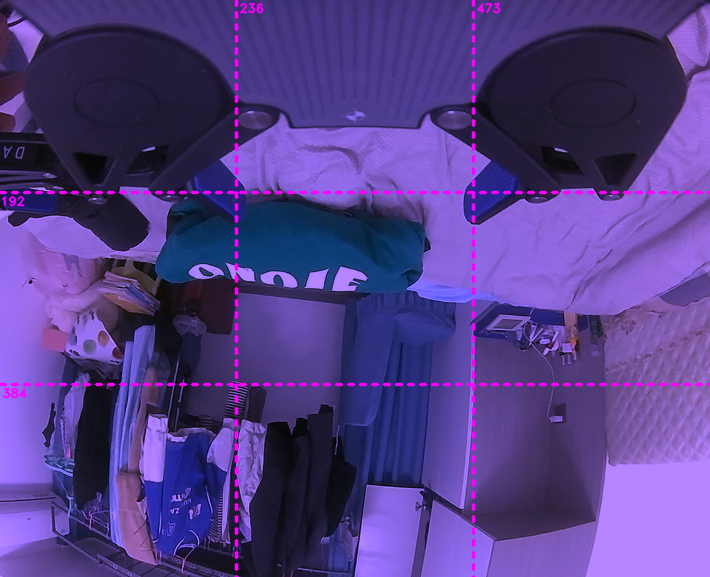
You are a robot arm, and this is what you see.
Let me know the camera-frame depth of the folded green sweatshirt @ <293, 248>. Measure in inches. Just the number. 20.6
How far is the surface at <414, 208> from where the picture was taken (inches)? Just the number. 22.4
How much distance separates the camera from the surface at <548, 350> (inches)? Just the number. 51.8
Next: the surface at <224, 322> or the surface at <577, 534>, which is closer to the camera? surface at <577, 534>
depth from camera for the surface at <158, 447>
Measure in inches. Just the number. 38.8
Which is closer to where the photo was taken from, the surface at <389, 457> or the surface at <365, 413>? surface at <365, 413>
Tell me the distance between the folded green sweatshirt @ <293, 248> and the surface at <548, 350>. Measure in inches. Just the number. 51.0
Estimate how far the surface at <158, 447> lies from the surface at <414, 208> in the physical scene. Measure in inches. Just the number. 46.2
